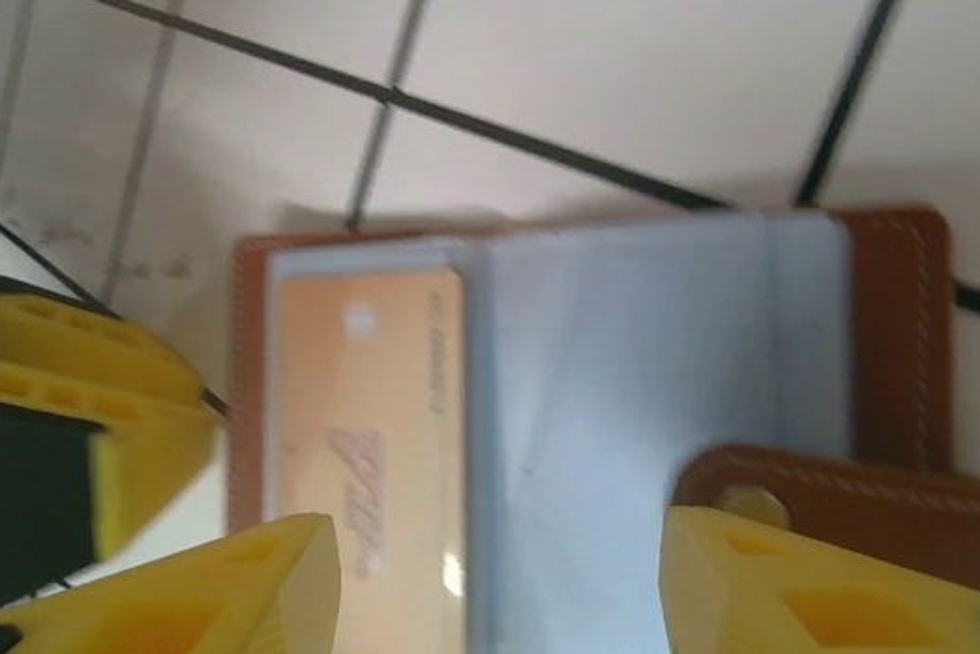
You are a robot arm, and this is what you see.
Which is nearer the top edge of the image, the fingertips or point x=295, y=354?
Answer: Point x=295, y=354 is closer to the top edge than the fingertips.
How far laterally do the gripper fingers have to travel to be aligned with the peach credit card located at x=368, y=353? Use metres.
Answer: Around 0.028 m to the left.
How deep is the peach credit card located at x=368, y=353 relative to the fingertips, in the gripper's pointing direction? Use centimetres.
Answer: Approx. 7.1 cm.
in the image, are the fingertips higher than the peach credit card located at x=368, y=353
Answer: No.
